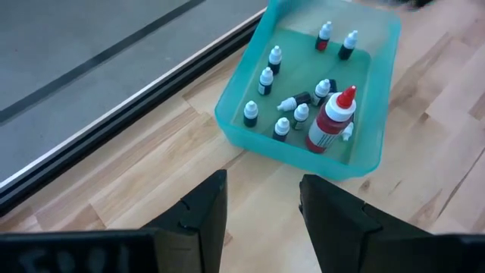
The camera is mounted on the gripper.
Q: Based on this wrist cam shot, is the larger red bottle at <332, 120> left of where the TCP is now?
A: no
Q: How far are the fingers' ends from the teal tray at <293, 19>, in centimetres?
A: about 37.9 centimetres
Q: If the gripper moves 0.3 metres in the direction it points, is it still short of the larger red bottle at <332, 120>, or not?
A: no
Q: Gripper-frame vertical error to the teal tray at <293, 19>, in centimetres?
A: 10.4 centimetres up
